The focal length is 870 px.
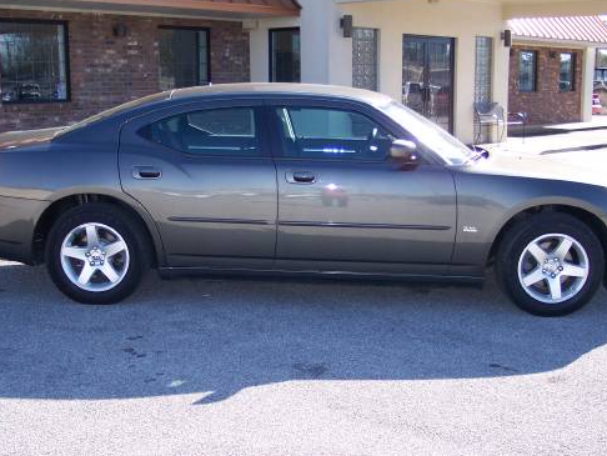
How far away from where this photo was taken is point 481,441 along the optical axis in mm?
4234

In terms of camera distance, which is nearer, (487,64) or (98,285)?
(98,285)

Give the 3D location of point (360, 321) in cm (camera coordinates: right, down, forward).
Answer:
(40, 66, 617)

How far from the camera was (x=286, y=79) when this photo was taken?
16.4 metres

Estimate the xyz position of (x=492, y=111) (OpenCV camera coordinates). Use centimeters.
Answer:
(422, -259, 1964)

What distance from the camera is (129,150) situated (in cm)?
645

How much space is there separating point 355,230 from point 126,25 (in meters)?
9.36

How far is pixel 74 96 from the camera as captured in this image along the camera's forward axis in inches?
548

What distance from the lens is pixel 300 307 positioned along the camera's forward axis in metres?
6.53

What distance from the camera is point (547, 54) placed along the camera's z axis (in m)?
27.9

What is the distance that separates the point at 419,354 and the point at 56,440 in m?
2.34

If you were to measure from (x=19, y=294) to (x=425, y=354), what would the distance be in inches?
131

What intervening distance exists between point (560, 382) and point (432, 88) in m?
13.7

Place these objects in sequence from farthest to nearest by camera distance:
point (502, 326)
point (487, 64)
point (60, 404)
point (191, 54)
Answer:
point (487, 64)
point (191, 54)
point (502, 326)
point (60, 404)

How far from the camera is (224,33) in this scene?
1595cm

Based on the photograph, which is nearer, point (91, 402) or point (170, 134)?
point (91, 402)

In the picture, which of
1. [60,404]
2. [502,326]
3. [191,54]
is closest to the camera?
[60,404]

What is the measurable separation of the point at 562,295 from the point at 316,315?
1775mm

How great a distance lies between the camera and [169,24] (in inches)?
594

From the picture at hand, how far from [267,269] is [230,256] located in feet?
0.95

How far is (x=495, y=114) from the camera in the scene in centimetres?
1971

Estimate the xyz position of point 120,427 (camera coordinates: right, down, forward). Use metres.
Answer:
(-0.92, 1.00, 4.36)
